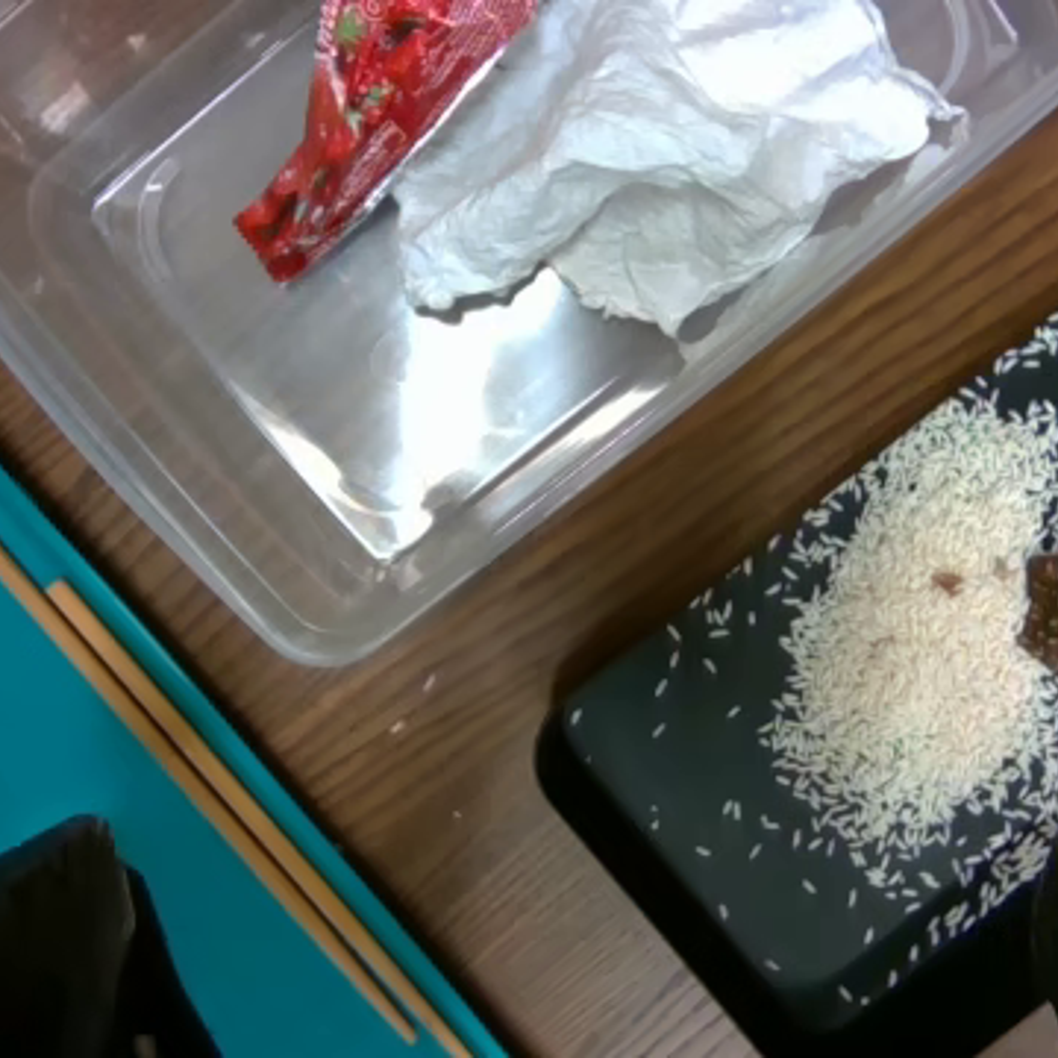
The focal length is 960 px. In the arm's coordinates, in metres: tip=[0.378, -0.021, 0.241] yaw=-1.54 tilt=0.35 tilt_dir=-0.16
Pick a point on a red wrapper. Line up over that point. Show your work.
Red wrapper: pixel (404, 48)
Spot straight below the gripper: (531, 562)
Gap right in the image: about -0.039 m
Gap up in the image: about 0.161 m
Image right, in the arm's axes = (cos(yaw), sin(yaw)) = (cos(-1.54), sin(-1.54)) = (0.031, -1.000)
Image up, in the arm's axes = (-sin(yaw), cos(yaw)) = (1.000, 0.031)
Move = gap right * image right + gap up * image up = -0.039 * (0.031, -1.000) + 0.161 * (1.000, 0.031) = (0.160, 0.044) m
Target = tip + move = (0.378, -0.021) + (0.160, 0.044) = (0.538, 0.023) m
Distance to move = sqrt(0.160^2 + 0.044^2) = 0.166 m
Lined up before moving (within 0.02 m)? 0.166 >= 0.02, so no
